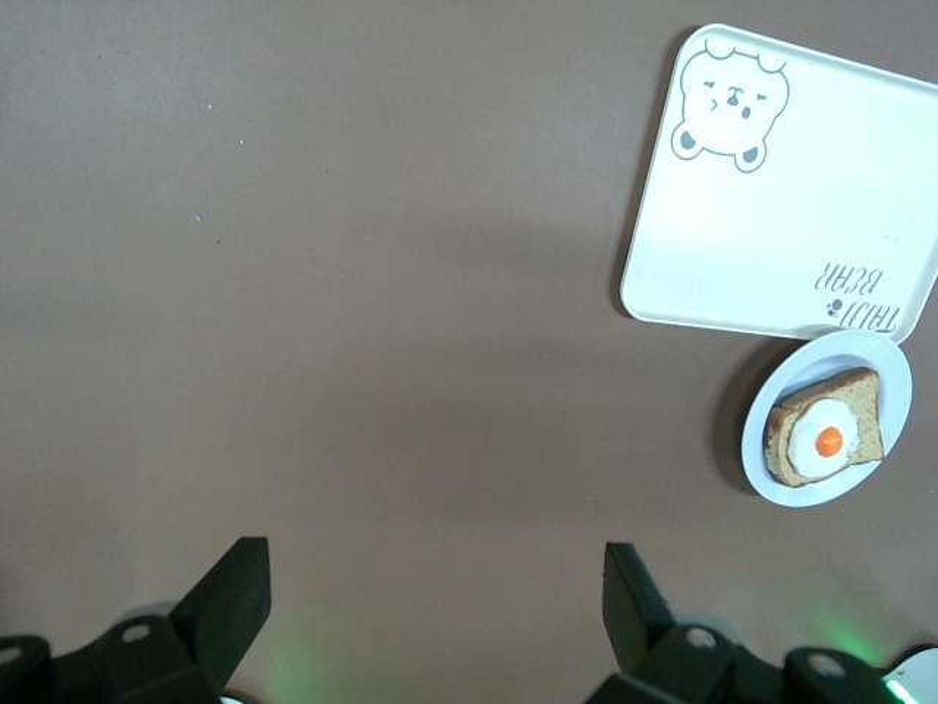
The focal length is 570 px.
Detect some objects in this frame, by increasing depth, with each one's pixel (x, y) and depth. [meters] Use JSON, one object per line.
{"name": "white rectangular tray", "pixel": [790, 191], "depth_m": 0.564}
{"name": "white plate", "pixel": [827, 355], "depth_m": 0.611}
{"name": "fried egg", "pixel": [822, 440], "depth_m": 0.622}
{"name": "bread slice", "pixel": [859, 387], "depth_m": 0.624}

